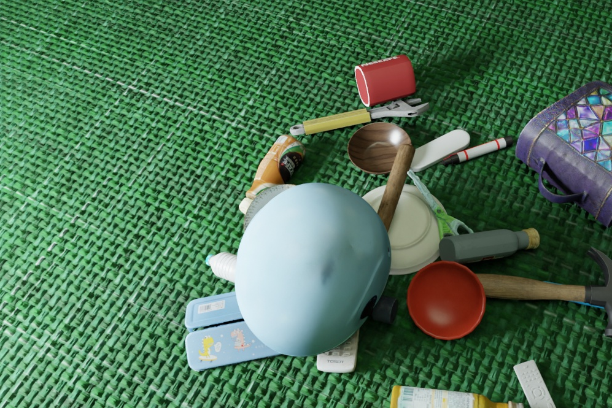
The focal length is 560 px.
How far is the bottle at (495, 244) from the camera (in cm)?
91.9
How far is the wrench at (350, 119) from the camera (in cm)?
109.7
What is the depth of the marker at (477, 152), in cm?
105.1
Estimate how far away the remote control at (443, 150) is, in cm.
106.2
